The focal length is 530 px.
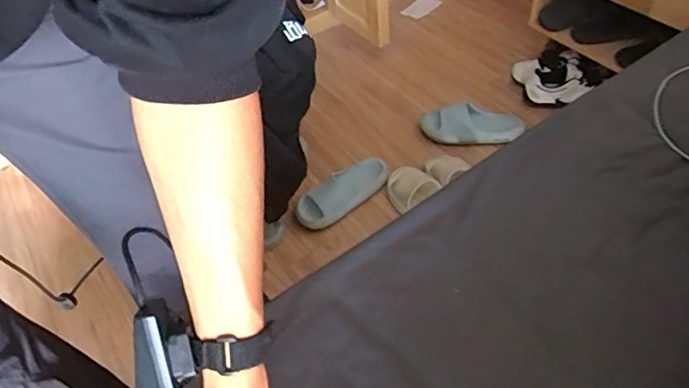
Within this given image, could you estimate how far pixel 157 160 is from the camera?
1.155ft

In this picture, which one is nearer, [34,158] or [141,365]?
[141,365]

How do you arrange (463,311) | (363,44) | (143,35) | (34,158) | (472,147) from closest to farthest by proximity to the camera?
(143,35) < (34,158) < (463,311) < (472,147) < (363,44)

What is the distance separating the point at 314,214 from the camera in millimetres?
1274

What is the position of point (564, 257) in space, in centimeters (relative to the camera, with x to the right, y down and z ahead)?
(28.5, 8.2, 69.3)

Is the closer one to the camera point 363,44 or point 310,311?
point 310,311

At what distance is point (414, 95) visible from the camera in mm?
1609

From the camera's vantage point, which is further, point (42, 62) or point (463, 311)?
point (463, 311)

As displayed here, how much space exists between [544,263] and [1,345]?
650mm

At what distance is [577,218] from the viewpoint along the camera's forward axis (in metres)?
0.732

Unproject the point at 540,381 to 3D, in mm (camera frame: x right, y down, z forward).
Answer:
(212, 203, 579)

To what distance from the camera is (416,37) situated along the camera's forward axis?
1842mm

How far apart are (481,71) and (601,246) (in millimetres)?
1048

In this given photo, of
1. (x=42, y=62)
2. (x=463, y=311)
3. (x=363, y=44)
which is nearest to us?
(x=42, y=62)

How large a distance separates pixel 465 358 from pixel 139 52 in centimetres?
47.3

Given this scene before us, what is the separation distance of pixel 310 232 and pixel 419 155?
0.370 metres

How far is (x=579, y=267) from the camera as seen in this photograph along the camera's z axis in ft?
2.232

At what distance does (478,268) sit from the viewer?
2.255ft

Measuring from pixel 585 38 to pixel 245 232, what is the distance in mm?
1305

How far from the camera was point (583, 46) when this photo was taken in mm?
1387

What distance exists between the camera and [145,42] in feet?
0.941

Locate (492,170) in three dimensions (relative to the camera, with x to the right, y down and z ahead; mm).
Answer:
(222, -35, 803)

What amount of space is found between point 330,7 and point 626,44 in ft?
3.183
